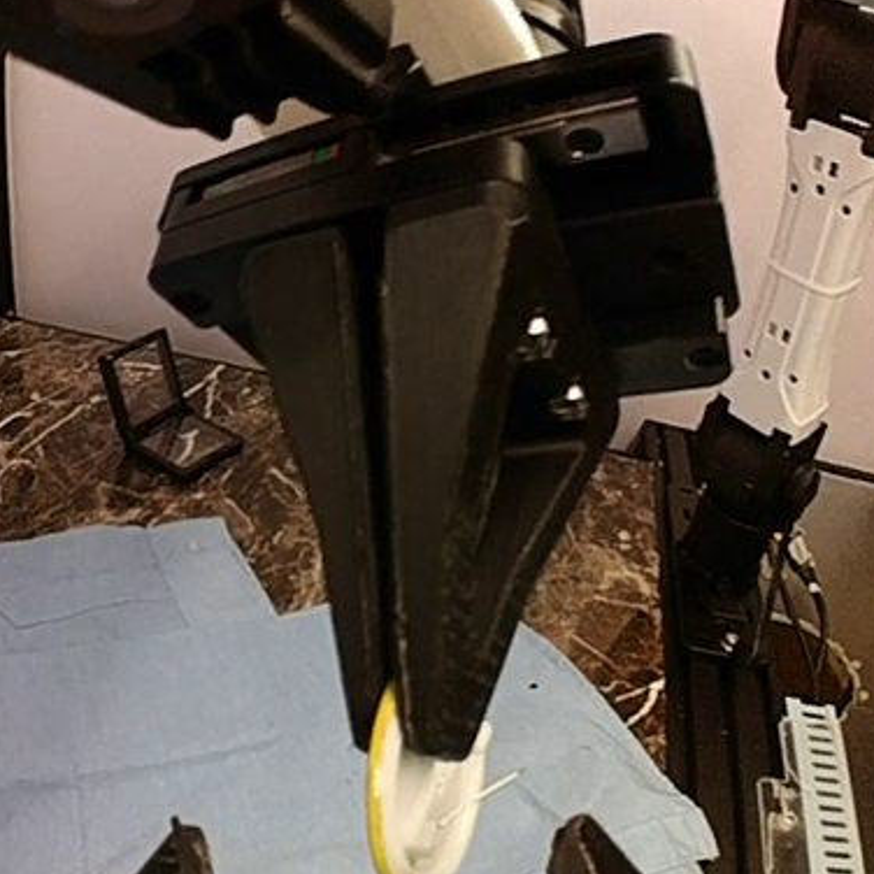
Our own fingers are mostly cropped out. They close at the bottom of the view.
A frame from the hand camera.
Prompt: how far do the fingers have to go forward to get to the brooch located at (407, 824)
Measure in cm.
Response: 1.0

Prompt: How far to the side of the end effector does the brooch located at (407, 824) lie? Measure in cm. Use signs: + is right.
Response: 0.3

